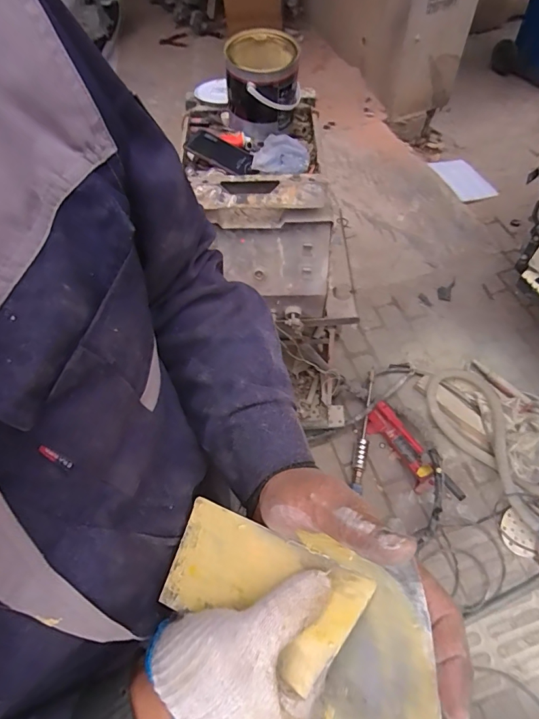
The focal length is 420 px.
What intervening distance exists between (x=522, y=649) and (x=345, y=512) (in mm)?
1349

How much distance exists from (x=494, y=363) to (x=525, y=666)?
96.8 centimetres

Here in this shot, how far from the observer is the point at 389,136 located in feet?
7.20

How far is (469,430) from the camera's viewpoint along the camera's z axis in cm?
146.3

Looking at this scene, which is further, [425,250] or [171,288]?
[425,250]

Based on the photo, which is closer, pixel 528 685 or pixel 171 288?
pixel 171 288

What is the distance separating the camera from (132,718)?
0.809ft

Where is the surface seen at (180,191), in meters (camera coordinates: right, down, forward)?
(-0.065, -0.123, 0.306)

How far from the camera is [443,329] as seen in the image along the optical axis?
5.639 feet

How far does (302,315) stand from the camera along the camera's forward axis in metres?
1.04

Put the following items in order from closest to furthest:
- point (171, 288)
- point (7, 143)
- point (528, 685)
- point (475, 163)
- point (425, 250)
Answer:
point (7, 143), point (171, 288), point (528, 685), point (425, 250), point (475, 163)

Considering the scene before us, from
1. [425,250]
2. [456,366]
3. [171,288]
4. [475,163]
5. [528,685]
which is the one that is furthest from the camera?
[475,163]

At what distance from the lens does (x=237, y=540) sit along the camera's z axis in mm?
295

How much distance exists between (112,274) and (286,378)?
0.597 ft

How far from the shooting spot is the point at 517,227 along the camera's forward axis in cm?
198.8

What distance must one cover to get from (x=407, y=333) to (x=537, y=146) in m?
1.42

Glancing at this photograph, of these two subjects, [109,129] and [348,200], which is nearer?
[109,129]

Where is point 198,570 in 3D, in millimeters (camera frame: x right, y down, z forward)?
(-50, 148, 295)

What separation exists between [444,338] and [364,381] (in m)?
0.40

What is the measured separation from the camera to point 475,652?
1.19 metres

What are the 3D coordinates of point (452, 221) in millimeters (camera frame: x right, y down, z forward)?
(876, -661, 2010)

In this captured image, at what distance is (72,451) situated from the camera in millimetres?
229

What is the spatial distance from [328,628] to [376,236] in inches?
75.43
